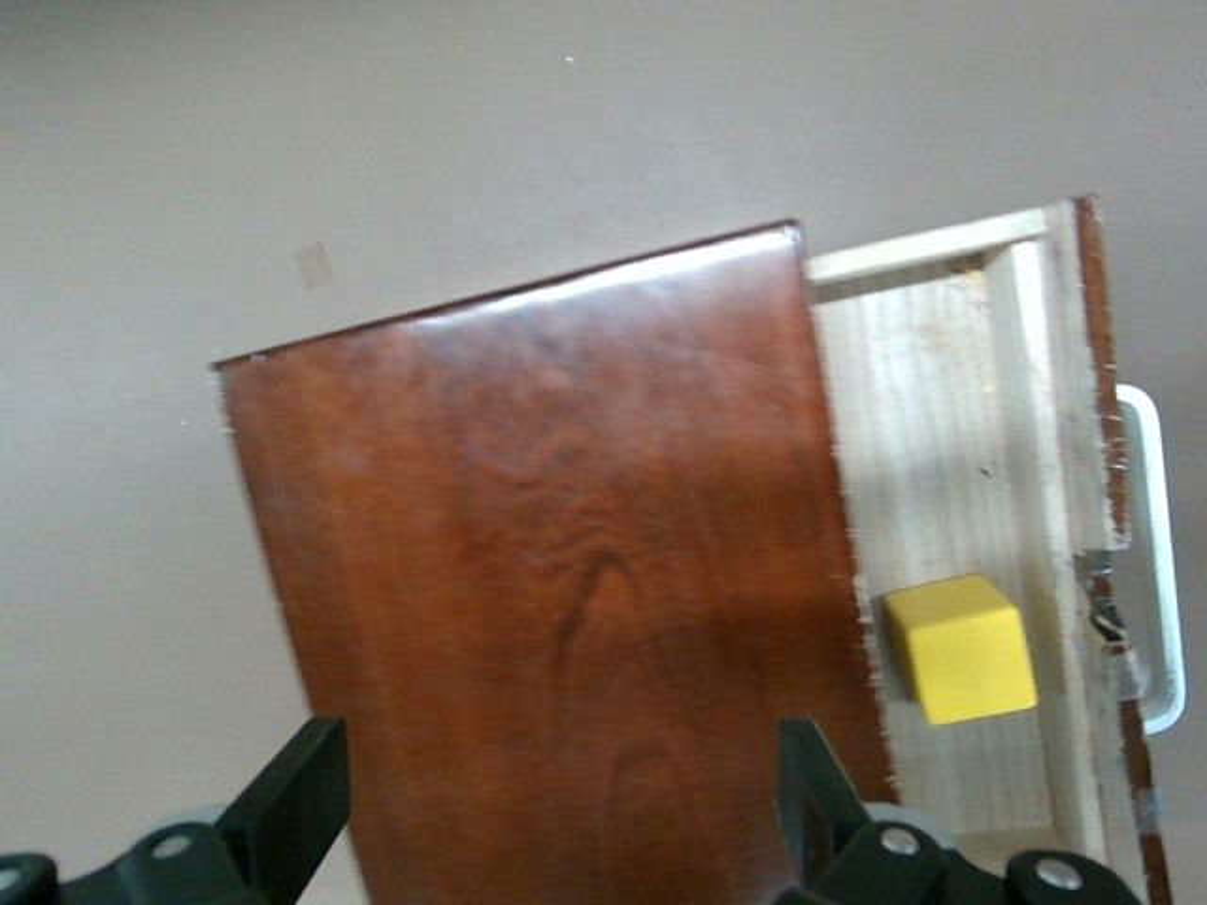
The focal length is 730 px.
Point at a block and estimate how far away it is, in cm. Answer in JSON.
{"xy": [960, 647], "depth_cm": 32.5}
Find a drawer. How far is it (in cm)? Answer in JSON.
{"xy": [942, 415], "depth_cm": 37.5}
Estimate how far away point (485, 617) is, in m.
0.317
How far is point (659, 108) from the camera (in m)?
0.464
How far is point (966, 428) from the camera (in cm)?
37.4
